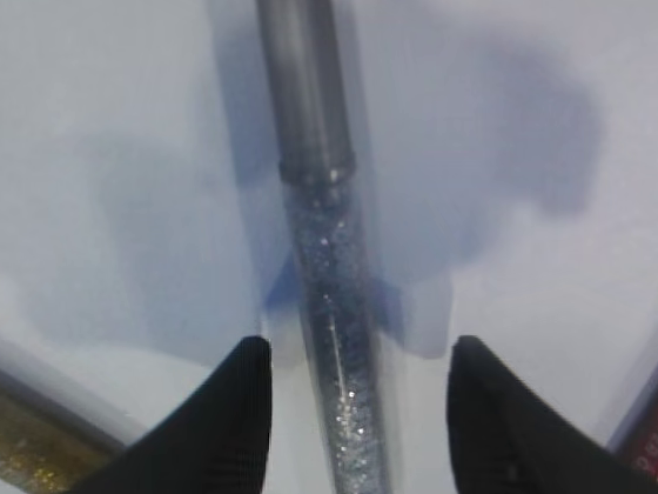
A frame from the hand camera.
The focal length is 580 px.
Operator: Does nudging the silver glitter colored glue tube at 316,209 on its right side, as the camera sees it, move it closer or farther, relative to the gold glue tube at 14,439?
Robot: closer
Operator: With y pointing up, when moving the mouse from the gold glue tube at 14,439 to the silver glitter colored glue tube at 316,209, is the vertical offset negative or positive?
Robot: positive
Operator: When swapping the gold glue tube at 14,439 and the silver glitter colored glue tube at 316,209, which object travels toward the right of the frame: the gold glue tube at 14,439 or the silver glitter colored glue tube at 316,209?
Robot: the gold glue tube
